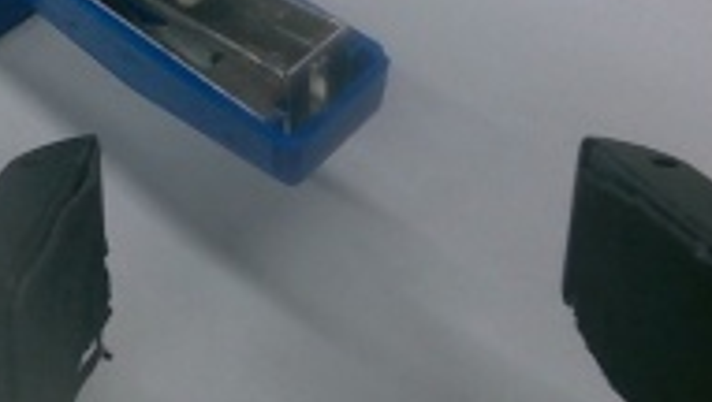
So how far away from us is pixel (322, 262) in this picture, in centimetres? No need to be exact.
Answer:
It's 14 centimetres away.
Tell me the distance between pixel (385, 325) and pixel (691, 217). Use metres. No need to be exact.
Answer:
0.07 metres
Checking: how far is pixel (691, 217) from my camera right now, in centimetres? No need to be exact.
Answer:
Looks like 8 centimetres.
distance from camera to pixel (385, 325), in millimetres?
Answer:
Around 138 millimetres.
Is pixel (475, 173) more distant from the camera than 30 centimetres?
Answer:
No
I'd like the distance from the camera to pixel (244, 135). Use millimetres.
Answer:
Its depth is about 119 millimetres.
